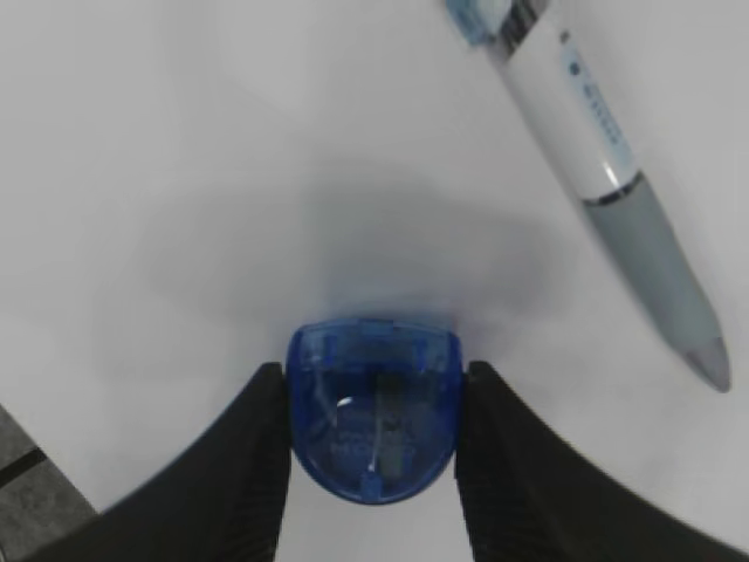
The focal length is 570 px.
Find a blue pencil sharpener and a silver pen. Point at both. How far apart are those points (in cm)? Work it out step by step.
Blue pencil sharpener: at (372, 383), depth ≈ 11.6 cm
Silver pen: at (555, 90), depth ≈ 10.0 cm
Difference across the image ≈ 6.3 cm
Depth difference = 11.6 - 10.0 = 1.6 cm
Straight-line distance = √(difference across the image² + depth difference²) = √(6.3² + 1.6²) = 6.5 cm
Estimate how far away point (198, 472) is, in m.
0.078
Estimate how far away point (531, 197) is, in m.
0.118
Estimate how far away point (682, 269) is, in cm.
11.4
